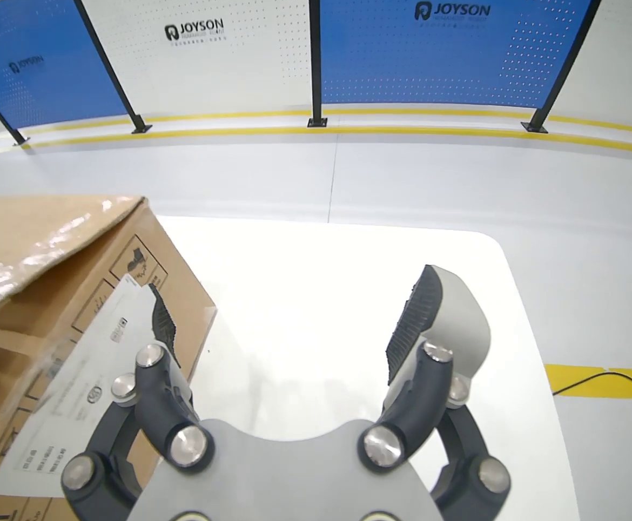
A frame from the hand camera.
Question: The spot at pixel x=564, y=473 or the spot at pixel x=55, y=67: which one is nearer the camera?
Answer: The closer one is the spot at pixel x=564, y=473.

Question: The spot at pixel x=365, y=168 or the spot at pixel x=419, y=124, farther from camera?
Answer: The spot at pixel x=419, y=124 lies farther out.

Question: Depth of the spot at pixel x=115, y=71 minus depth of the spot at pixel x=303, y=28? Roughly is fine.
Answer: Approximately 23 cm.

